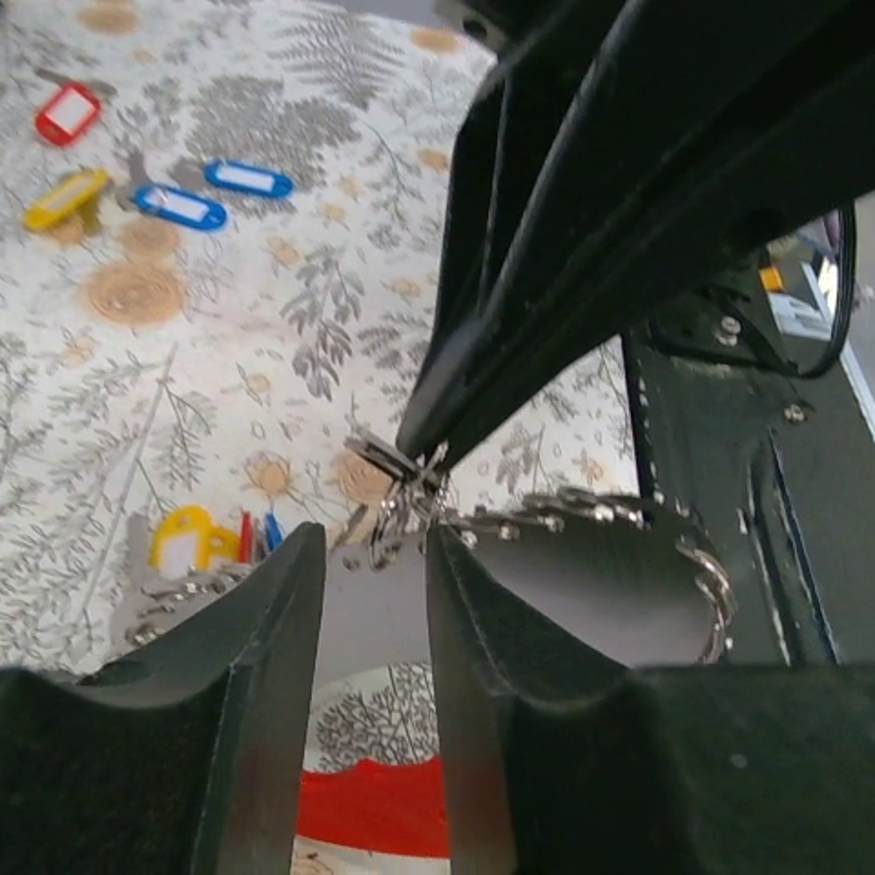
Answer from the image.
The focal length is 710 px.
If the camera pans left, will the red tag located at (x=66, y=117) drift toward the middle of the frame?
A) yes
B) no
A)
For the blue-tagged key located at (x=163, y=201) to stay on its side of the gripper but get farther away, must it move right or left in the camera's view?
A) right
B) left
B)
Which image half, right or left, should the arm drop a lid in so it is on the other side from the red tag located at (x=66, y=117)?
A) right
B) left
A)
